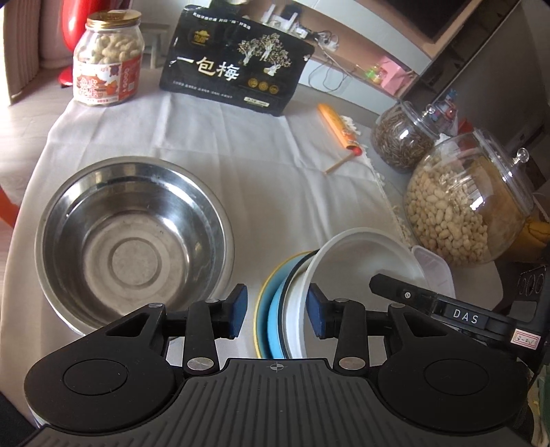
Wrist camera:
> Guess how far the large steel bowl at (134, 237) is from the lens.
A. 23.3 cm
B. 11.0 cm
A
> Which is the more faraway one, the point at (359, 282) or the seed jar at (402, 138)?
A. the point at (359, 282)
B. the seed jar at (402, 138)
B
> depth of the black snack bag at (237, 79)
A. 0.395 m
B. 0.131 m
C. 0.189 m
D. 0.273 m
A
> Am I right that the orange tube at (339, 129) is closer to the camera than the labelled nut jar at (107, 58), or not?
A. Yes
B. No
B
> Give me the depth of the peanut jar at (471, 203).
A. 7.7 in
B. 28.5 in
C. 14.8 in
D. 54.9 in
C
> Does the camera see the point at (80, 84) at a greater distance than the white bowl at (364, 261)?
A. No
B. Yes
B
